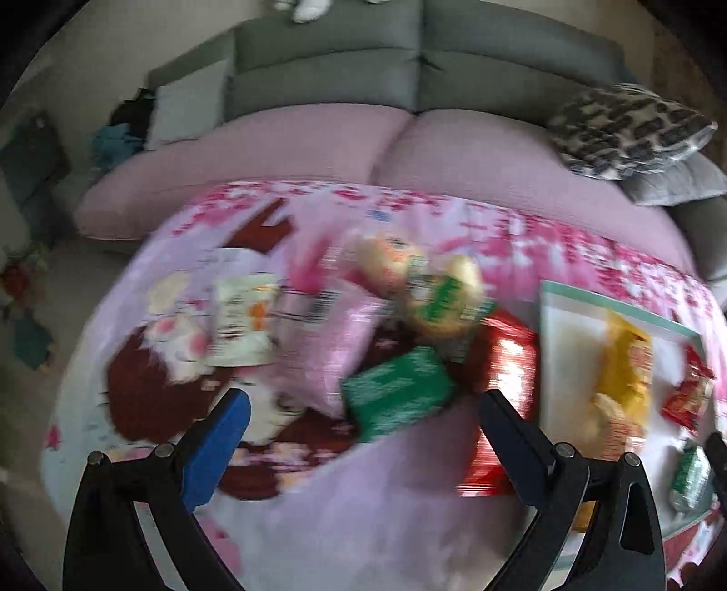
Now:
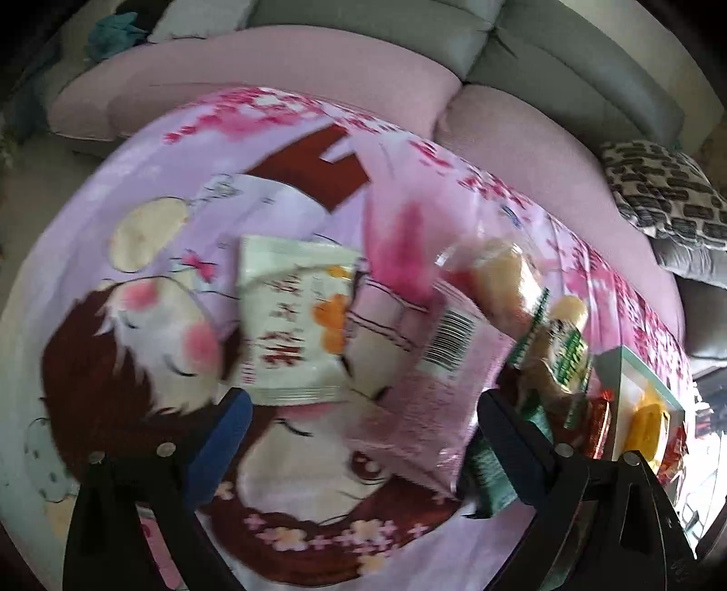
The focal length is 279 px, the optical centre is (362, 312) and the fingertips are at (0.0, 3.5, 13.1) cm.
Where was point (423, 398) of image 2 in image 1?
[298, 343]
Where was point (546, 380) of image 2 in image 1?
[416, 321]
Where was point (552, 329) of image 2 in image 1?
[417, 283]
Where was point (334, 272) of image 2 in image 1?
[261, 288]
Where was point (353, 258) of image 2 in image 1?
[277, 279]
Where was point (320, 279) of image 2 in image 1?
[253, 293]
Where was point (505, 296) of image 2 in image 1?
[376, 272]
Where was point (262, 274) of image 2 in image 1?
[224, 299]
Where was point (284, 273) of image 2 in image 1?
[234, 295]
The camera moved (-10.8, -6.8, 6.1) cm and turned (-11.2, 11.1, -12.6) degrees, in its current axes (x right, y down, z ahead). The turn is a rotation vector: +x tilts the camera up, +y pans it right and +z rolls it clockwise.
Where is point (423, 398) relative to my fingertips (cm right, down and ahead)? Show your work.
In image 1: (298, 343)
Lens distortion: small
Without the rotation = (298, 343) rotated by (11.2, -11.1, 12.6) degrees = (238, 267)
Parallax in x = 238 - 423 = -185 px
Pixels from centre = 238 - 362 = -124 px
Depth = (focal length * move right - pixels from centre * move ahead) / parallax = (279 * (-10.8) - (-124) * 6.1) / (-185) = (-3013.2 - (-756.4)) / (-185) = -2256.8 / (-185) = 12.2 cm
Right of the camera ~ 2.8 cm
Down from the camera ~ 3.9 cm
Offset = (right, down, depth) - fingertips = (2.8, 3.9, 12.2) - (0.0, 3.5, 13.1) = (2.8, 0.4, -0.9) cm
Is that point where the fingertips would close? maybe
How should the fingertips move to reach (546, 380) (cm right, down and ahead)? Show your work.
In image 1: (416, 321)
Lens distortion: too large to triangulate
Estimated depth ~ 13.8 cm
Right of the camera ~ 11.1 cm
Down from the camera ~ 4.1 cm
Offset = (right, down, depth) - fingertips = (11.1, 4.1, 13.8) - (0.0, 3.5, 13.1) = (11.1, 0.6, 0.7) cm
Is that point where the fingertips would close? no
